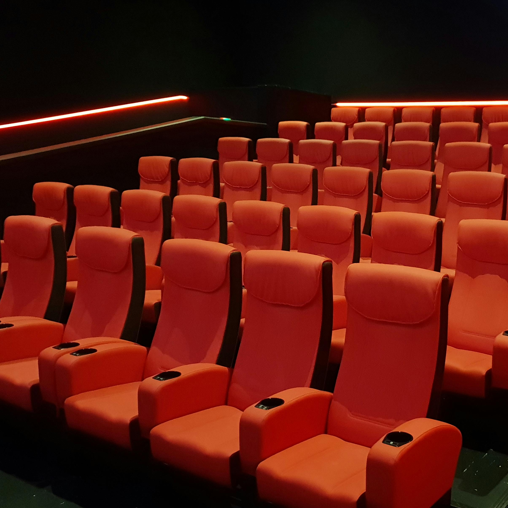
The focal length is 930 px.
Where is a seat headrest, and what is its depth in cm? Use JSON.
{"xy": [393, 292], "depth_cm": 427.6}
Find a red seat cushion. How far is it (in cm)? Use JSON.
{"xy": [318, 480], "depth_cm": 380.8}
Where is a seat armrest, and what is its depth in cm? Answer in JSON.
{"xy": [410, 472], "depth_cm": 367.3}
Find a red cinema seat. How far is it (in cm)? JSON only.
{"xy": [364, 416], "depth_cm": 428.5}
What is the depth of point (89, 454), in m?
4.713
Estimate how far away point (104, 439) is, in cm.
453.1
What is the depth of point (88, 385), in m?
4.798
